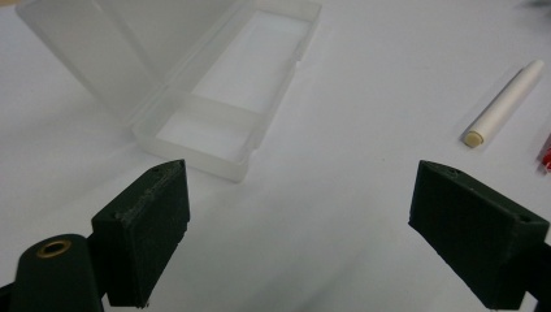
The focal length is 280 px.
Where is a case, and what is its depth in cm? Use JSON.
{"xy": [185, 61], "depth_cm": 23.7}
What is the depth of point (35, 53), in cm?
24.1
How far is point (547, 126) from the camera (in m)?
0.224
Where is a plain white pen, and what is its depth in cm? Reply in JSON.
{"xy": [489, 124], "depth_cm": 21.0}
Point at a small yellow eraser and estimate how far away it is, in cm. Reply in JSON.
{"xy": [473, 139], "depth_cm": 20.3}
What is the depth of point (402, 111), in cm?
22.5
